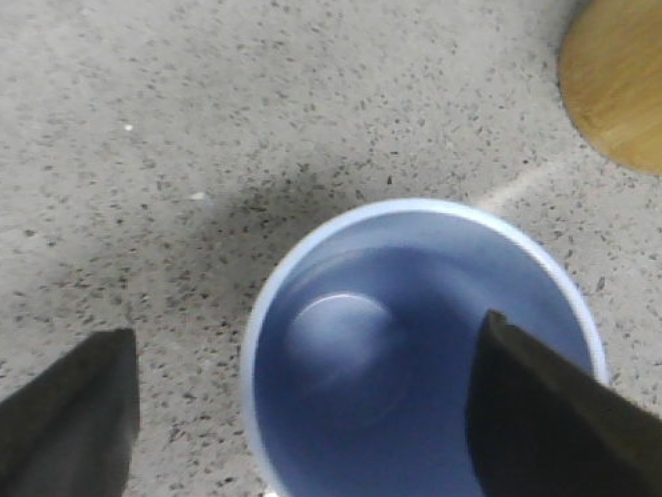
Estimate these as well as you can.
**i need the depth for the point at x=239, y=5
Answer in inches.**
That's 9.9 inches.

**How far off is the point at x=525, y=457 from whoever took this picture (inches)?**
Roughly 3.7 inches.

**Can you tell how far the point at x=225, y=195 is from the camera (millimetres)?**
Around 243 millimetres.

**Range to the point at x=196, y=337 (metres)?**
Its depth is about 0.235 metres.

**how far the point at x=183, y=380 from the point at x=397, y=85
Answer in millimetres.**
Best guess: 139 millimetres.

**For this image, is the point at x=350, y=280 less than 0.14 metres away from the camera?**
no

